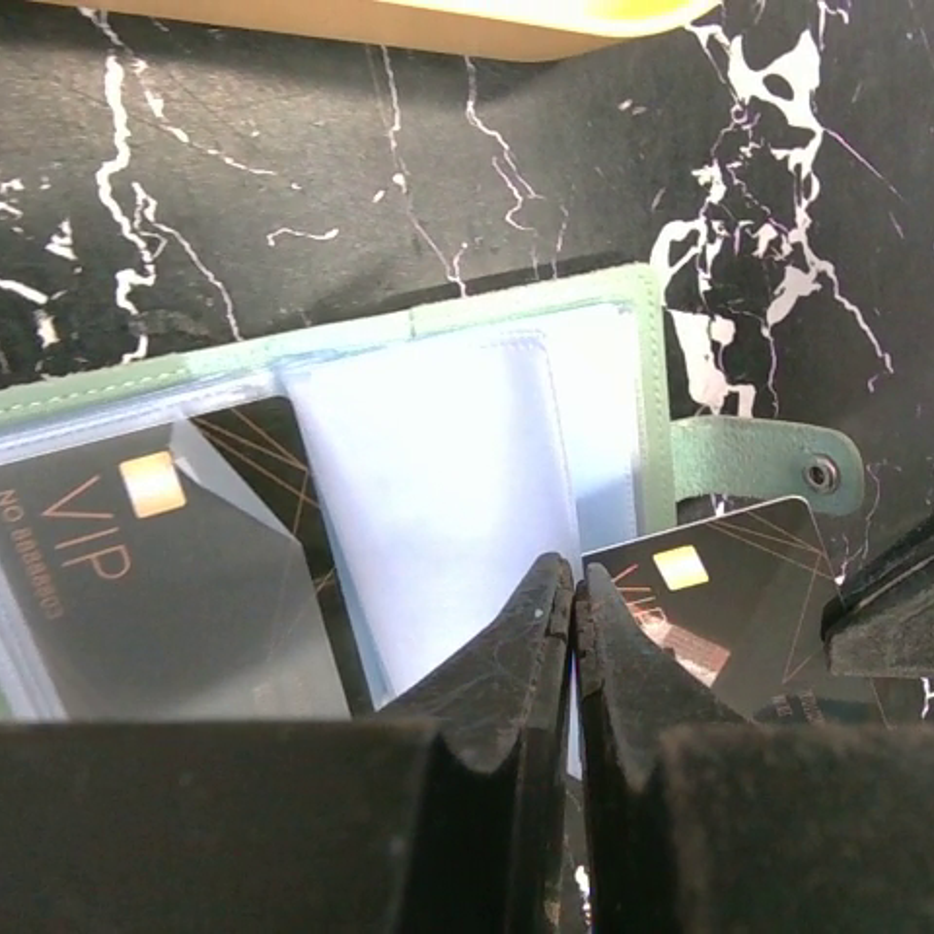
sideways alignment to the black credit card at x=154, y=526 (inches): left 3.0
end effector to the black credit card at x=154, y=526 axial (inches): 0.3
